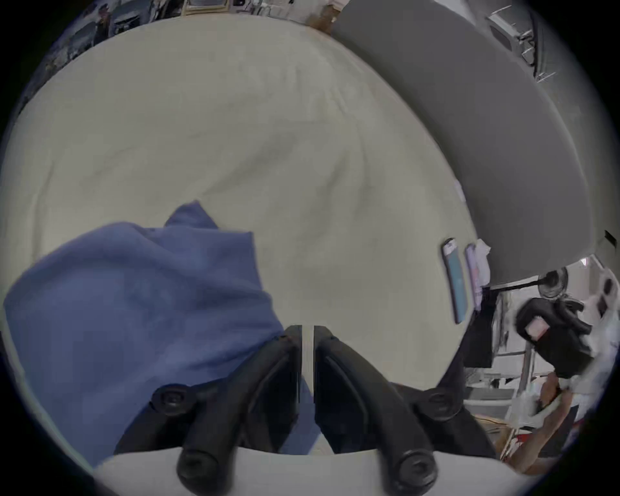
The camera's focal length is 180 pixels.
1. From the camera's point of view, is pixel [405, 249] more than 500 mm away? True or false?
false
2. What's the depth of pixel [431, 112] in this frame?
Depth: 41.9 cm.
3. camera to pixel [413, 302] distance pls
21.6 cm from the camera.
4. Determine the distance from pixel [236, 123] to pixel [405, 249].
26.0 cm or so.
